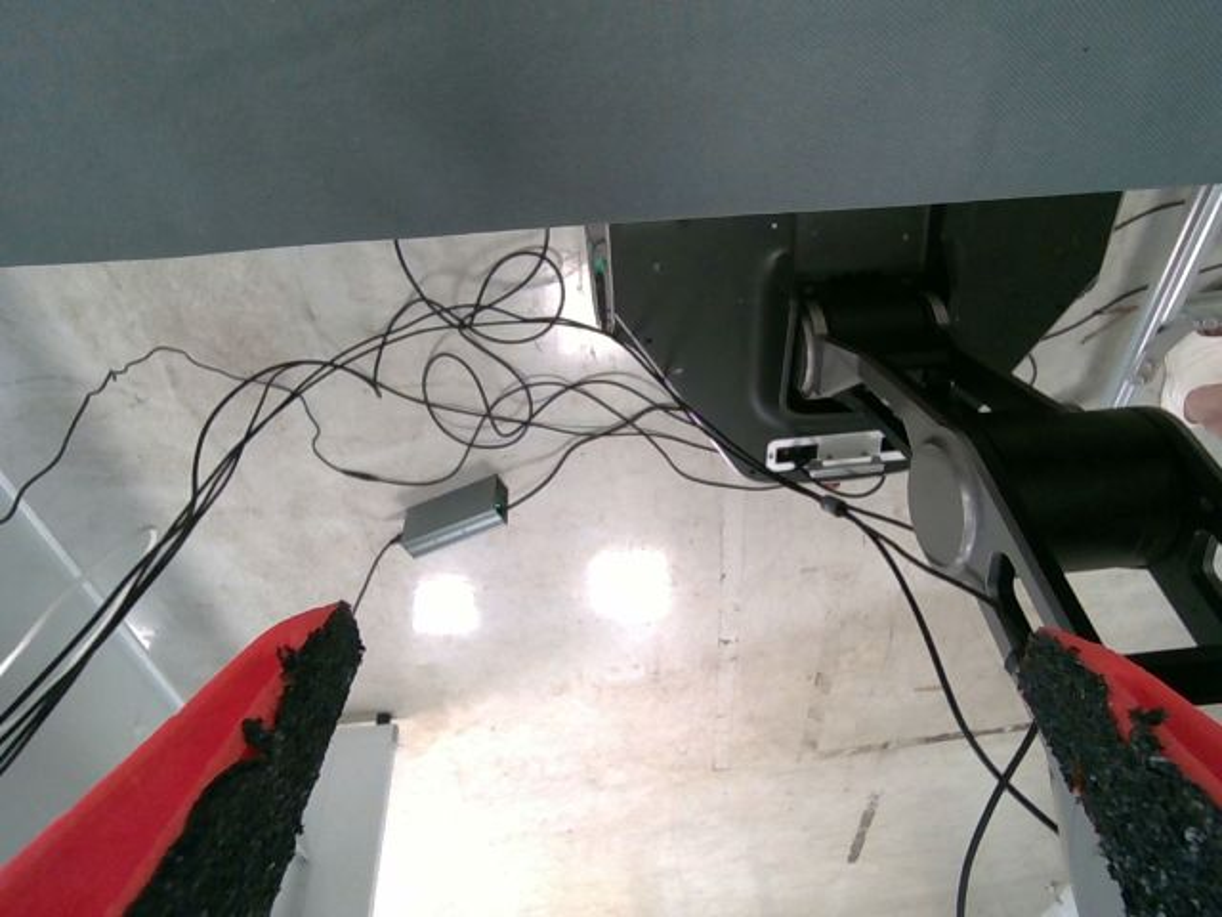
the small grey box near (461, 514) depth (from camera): 1.41 metres
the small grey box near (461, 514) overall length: 0.22 metres
